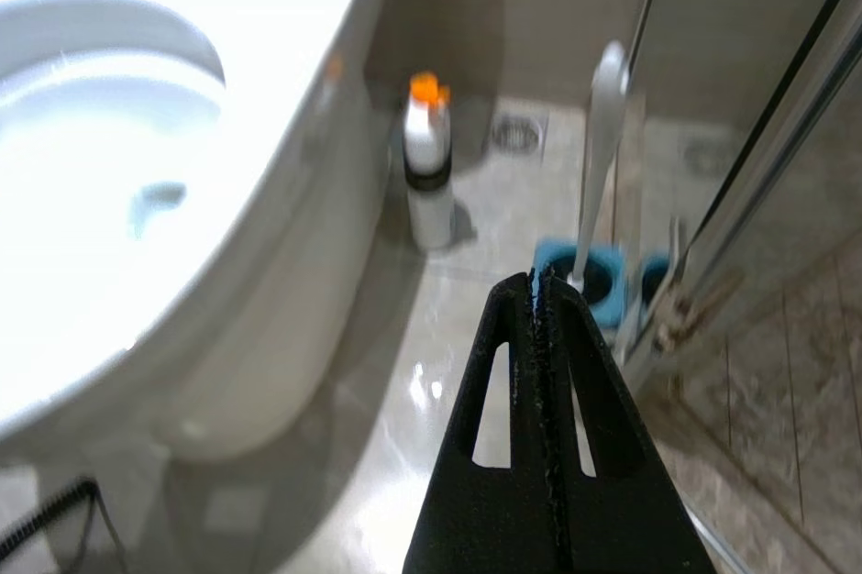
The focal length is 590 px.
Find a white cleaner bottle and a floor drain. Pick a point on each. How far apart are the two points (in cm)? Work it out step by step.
White cleaner bottle: pixel (428, 107), depth ≈ 62.4 cm
Floor drain: pixel (513, 130), depth ≈ 96.3 cm
Difference in the image plane ≈ 14.6 cm
Depth difference = 96.3 - 62.4 = 33.9 cm
Total distance = √(difference in the image plane² + depth difference²) = √(14.6² + 33.9²) = 36.9 cm
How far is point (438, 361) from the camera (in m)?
0.783
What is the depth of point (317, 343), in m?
0.720
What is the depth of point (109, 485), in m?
0.725
